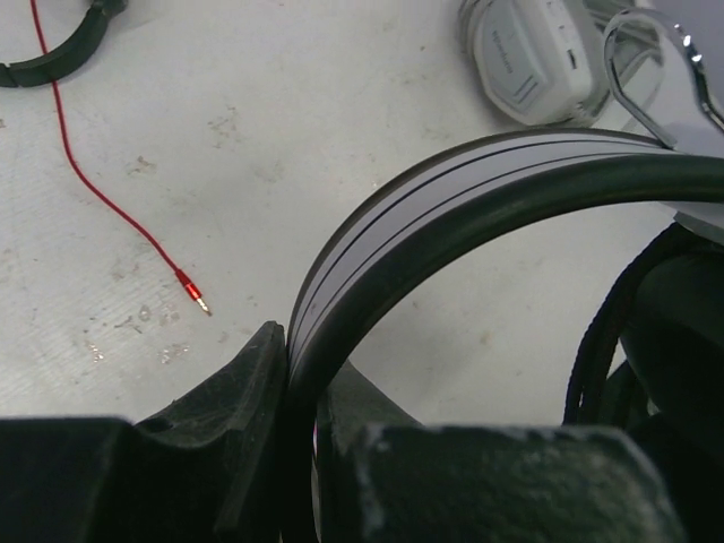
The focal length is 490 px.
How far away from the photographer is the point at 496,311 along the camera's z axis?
0.422 m

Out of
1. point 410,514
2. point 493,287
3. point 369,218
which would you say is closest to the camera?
point 410,514

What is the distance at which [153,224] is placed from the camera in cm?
33.2

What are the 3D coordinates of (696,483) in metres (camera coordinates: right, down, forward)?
(0.082, 0.052, 0.127)

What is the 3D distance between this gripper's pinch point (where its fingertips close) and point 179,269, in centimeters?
21.2

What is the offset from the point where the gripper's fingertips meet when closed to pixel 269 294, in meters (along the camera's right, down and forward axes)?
(-0.049, -0.002, 0.205)

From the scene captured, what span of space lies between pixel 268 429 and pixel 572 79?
375 millimetres

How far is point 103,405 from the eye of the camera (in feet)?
0.975

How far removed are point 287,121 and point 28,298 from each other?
226 mm

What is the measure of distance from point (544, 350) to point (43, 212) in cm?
40.3

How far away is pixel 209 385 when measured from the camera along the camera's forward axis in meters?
0.092

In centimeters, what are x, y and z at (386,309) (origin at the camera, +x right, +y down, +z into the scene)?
(0.4, 0.7, 8.6)

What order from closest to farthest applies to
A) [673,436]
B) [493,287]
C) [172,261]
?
[673,436], [172,261], [493,287]

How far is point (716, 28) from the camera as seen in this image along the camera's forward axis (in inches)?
23.91

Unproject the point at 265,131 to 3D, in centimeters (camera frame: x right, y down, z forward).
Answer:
(-7.6, -10.9, 37.8)

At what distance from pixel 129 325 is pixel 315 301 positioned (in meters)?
0.255

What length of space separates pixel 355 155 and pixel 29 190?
24.0 centimetres

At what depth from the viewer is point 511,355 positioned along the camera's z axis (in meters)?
0.419

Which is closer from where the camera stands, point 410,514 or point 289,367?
point 410,514

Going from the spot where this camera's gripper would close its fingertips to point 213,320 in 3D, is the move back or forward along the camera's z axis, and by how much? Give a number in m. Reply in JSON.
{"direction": "forward", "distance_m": 0.186}

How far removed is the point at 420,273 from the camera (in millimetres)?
84

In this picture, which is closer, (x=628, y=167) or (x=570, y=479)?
(x=570, y=479)

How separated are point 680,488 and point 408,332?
0.857ft

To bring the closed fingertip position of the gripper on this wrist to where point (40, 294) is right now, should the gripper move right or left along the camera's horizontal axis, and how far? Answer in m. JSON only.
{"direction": "left", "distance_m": 0.188}

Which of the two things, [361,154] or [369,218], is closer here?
[369,218]

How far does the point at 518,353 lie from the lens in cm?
42.2

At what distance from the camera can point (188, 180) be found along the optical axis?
34.7cm
